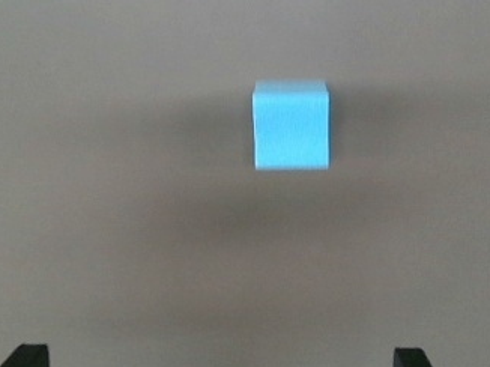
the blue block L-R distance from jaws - right 34 mm
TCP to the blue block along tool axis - 300 mm
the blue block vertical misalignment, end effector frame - up 60 mm
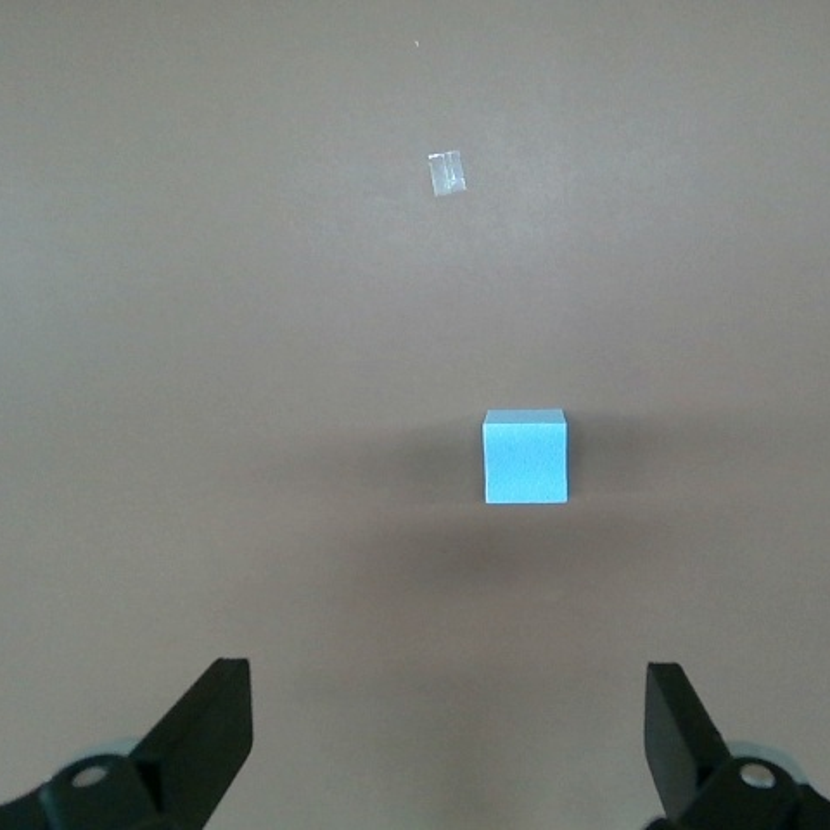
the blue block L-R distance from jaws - right 33 mm
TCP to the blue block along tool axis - 322 mm
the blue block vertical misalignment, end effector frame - up 21 mm
